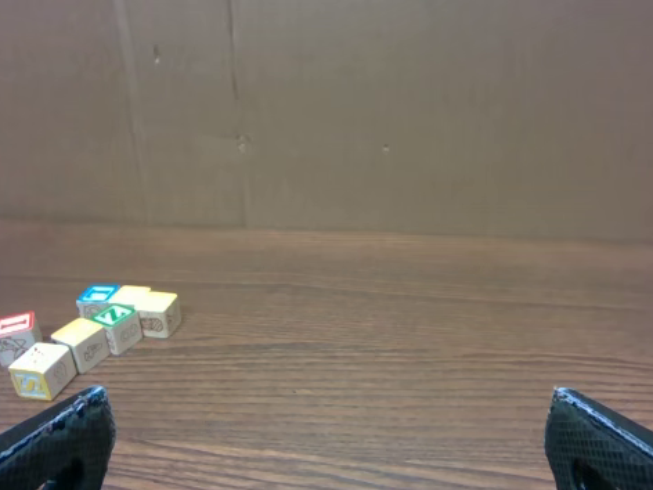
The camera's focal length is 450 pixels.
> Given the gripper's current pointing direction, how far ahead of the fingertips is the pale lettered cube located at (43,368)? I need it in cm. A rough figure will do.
19
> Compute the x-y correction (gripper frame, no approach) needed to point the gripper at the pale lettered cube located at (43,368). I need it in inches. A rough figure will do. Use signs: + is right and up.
(-8, -6)
